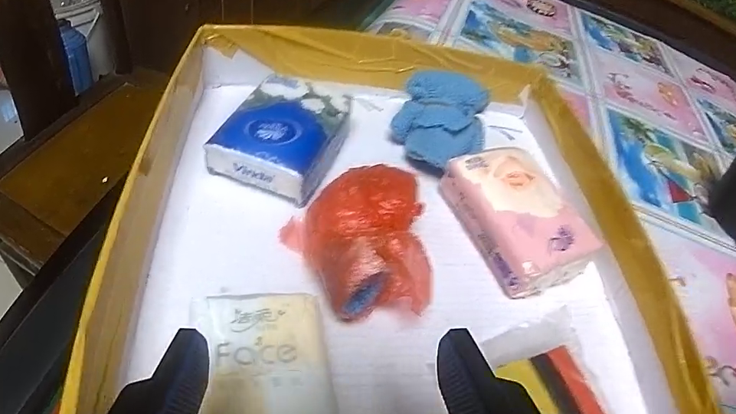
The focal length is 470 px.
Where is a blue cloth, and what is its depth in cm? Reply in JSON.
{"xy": [436, 119], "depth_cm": 24.5}
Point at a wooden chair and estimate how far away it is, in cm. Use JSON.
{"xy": [19, 27], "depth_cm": 56.2}
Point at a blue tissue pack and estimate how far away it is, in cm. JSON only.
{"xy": [279, 142], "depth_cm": 22.3}
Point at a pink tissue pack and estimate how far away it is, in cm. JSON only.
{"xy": [517, 211], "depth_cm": 21.1}
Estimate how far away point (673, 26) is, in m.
0.989
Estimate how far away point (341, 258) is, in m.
0.178
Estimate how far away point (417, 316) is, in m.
0.196
